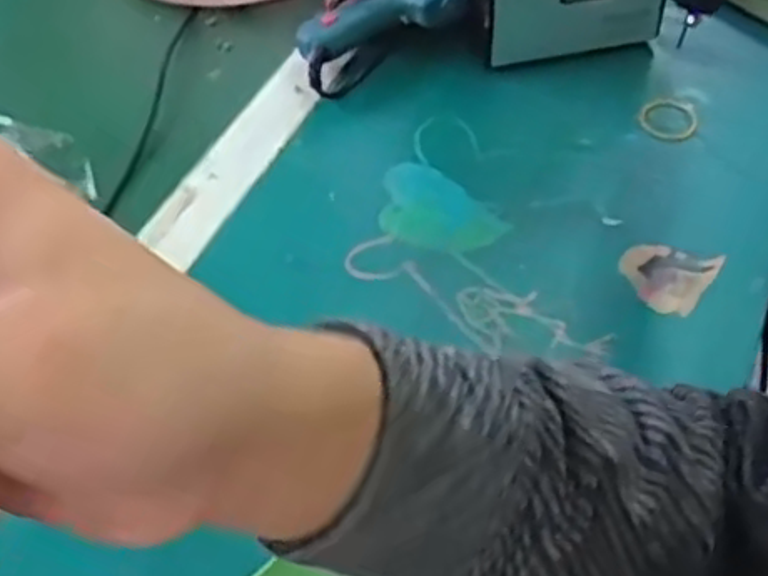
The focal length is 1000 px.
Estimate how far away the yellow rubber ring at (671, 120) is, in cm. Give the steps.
Opposite edges: (637, 120), (698, 120)
Physical span: about 3.9 cm
Span in the image = 698 - 637 = 61 px
Distance = focal length * physical span / span in the image = 1000 * 3.9 / 61 = 63.9 cm
